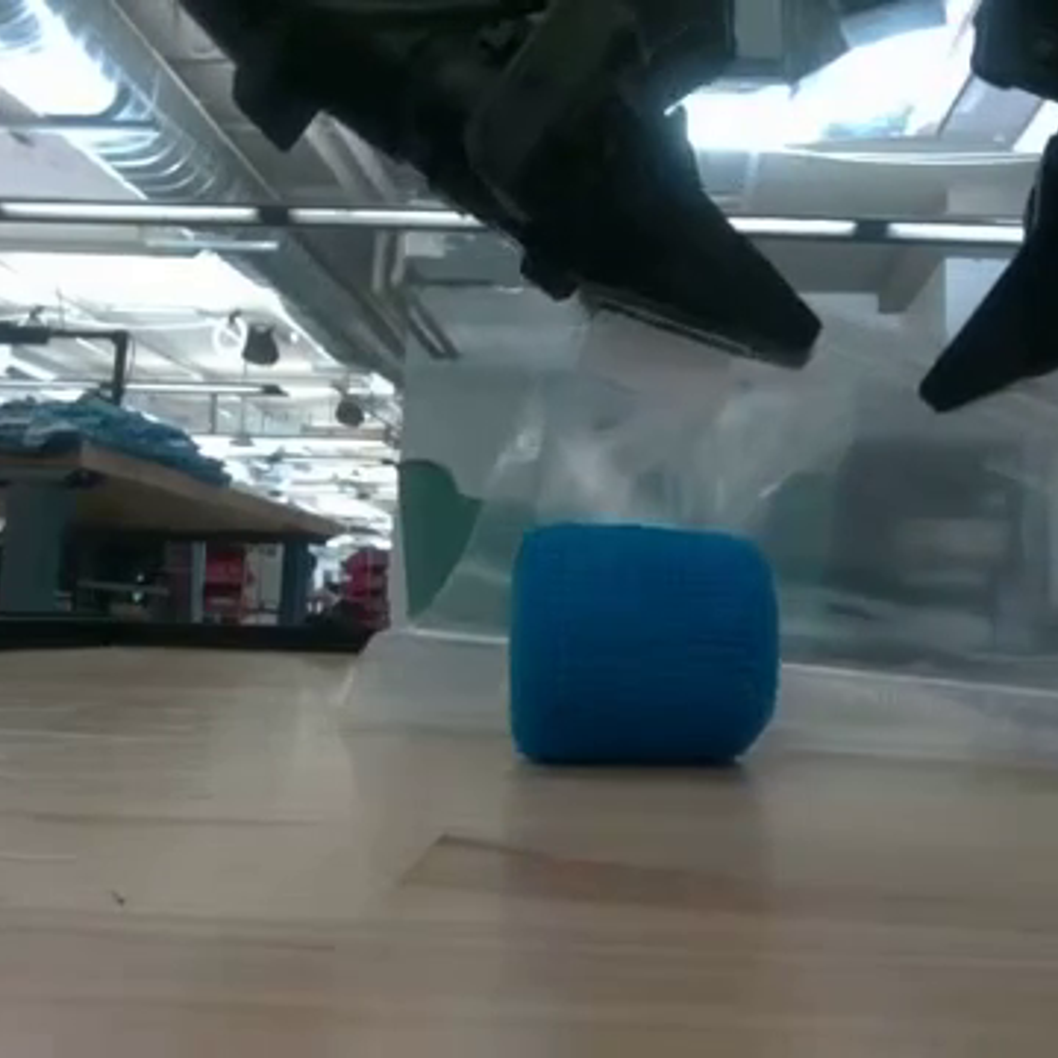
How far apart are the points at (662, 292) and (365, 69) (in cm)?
12.6
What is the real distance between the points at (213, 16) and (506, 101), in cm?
17.4
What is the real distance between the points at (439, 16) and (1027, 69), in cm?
19.1
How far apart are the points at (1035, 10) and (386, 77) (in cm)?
20.1
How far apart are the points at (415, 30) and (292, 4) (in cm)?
4.5
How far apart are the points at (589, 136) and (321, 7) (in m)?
0.119
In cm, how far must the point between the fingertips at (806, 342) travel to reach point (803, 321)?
1.7
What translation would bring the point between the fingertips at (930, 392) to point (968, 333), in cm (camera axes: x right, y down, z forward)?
0.7, -1.5, -1.7
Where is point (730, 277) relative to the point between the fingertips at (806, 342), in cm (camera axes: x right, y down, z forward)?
-2.7, -1.6, -2.0
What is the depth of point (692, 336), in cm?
34.1
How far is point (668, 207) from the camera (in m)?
0.301
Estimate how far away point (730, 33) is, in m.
0.331
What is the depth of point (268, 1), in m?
0.340
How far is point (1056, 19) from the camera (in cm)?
27.3
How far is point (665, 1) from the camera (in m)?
0.304
